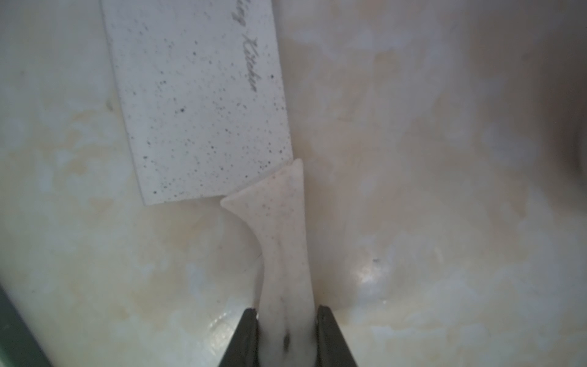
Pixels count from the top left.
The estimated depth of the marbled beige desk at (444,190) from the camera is 9.1 centimetres.
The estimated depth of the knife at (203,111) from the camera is 8.2 centimetres.
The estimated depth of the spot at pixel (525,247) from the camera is 9.4 centimetres.
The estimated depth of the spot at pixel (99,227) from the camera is 9.7 centimetres.
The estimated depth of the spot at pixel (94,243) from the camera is 9.8 centimetres.
